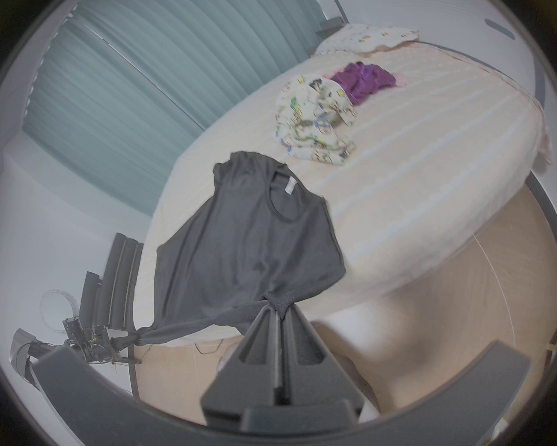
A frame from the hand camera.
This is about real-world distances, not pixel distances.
Distance from the spot at (137, 181) to the spot at (281, 129)? Tell me briefly.
231.8 cm
Report the depth value at the spot at (137, 181). Tell me briefly.
I'd estimate 161.6 cm.
What's the straight distance from the spot at (344, 105) over to the spot at (191, 313)? Tell me briefly.
Looks like 63.7 cm.
Tell me the depth offset from the spot at (344, 105) to the spot at (270, 138). Tell me briefly.
Roughly 16.8 cm farther from the camera.
